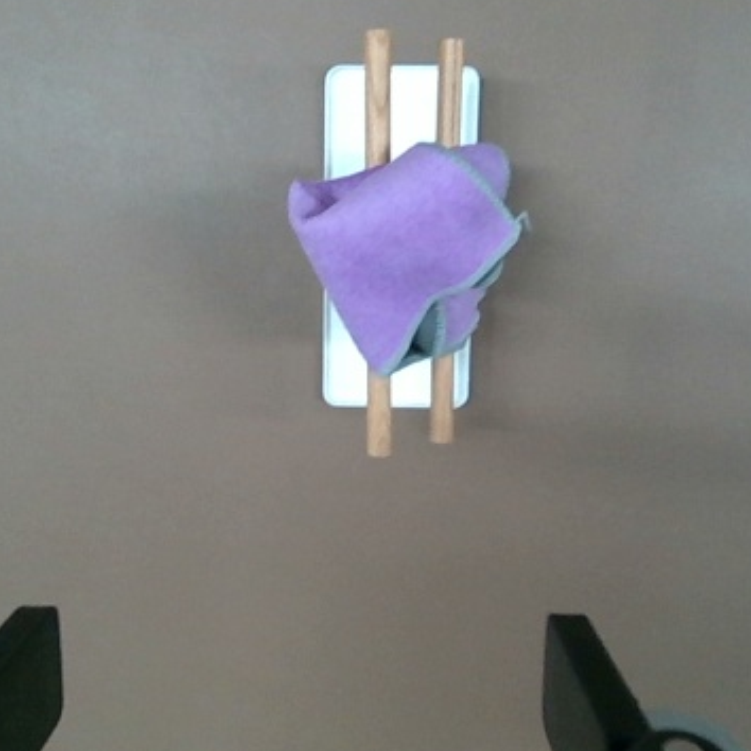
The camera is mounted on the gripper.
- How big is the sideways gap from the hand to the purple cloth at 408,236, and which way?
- Right by 1.4 inches.
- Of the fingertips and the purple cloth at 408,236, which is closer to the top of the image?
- The purple cloth at 408,236.
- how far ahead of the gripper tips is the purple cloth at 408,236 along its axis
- 10.4 inches.
